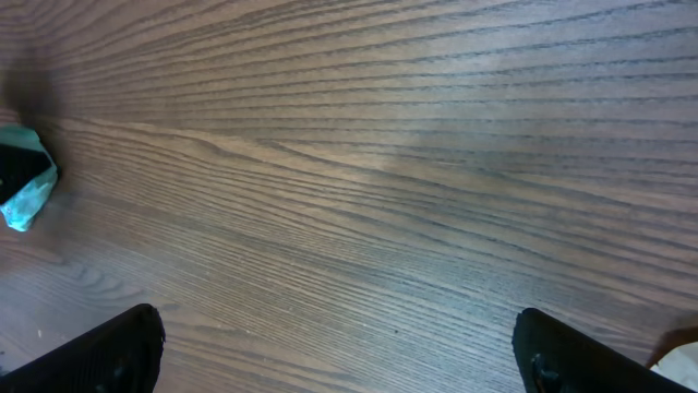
(1) distance camera the spot at pixel (314,241)
Solution: roughly 0.239m
(2) How far is the spot at pixel (540,350) located from the spot at pixel (38,142)?
Solution: roughly 0.447m
(3) Which is nearer to us in this shot, the spot at pixel (321,263) or the spot at pixel (25,219)?
Solution: the spot at pixel (321,263)
(4) The spot at pixel (25,219) is how far from the spot at pixel (321,263)?
Solution: roughly 0.360m
(5) Need depth of the spot at pixel (540,350) from the camera.
Solution: roughly 0.083m
